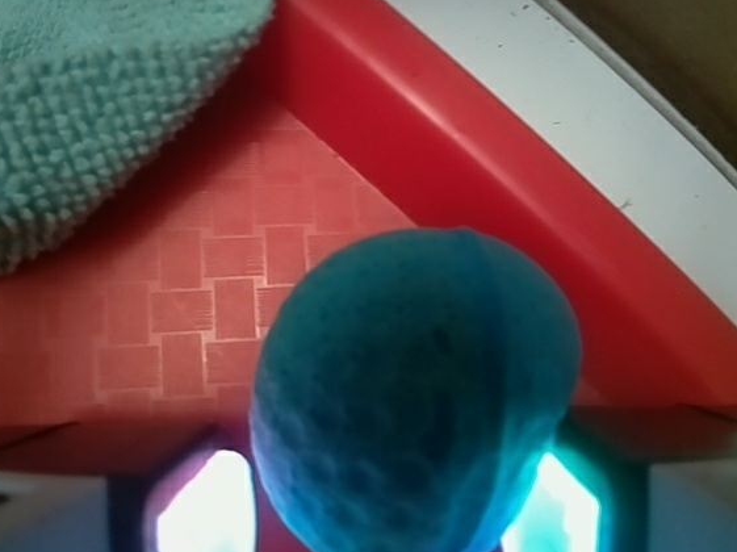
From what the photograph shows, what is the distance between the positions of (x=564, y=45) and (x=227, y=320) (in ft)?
0.301

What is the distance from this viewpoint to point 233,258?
0.071 meters

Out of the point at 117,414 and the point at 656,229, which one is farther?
the point at 656,229

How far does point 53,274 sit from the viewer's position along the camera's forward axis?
6.6 centimetres

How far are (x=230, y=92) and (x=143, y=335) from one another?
0.144 feet

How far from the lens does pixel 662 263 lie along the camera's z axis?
61mm

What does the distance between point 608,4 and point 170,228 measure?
10.2 cm

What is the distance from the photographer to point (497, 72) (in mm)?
92

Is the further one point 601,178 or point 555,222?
point 601,178

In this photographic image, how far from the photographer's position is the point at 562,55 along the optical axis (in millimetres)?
94

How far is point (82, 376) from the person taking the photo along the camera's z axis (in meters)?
0.065

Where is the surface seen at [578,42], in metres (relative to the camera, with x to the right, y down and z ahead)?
(0.047, -0.052, 0.095)

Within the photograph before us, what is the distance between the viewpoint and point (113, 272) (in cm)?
6.8

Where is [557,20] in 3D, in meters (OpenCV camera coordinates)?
(0.043, -0.058, 0.096)

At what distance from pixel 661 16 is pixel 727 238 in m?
0.051

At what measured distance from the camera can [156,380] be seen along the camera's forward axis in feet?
0.217

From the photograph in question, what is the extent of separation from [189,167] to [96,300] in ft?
0.087

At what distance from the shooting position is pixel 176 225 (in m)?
0.070

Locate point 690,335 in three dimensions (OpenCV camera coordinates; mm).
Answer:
(46, 8, 60)

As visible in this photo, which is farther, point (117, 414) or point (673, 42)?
point (673, 42)
